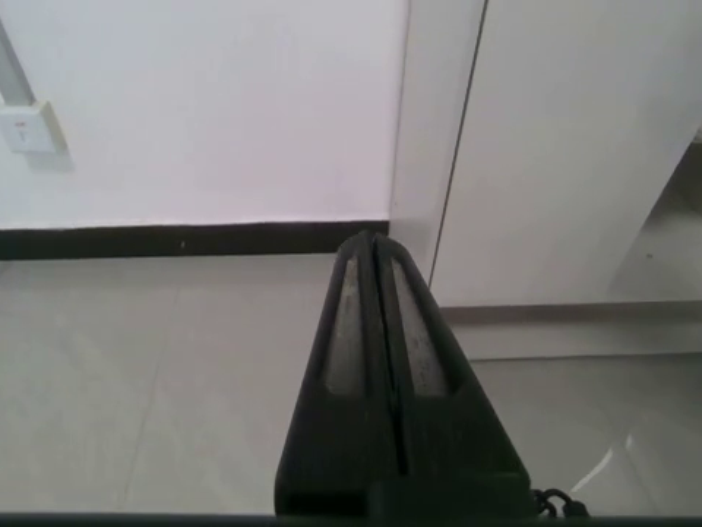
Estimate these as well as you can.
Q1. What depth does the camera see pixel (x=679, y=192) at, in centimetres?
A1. 79.6

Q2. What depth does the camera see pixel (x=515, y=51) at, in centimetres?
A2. 40.9

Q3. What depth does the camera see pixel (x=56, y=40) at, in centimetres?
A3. 60.6

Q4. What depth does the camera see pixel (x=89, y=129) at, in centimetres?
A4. 68.3

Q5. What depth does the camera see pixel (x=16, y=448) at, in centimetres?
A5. 59.0

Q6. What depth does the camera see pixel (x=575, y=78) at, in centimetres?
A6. 43.1

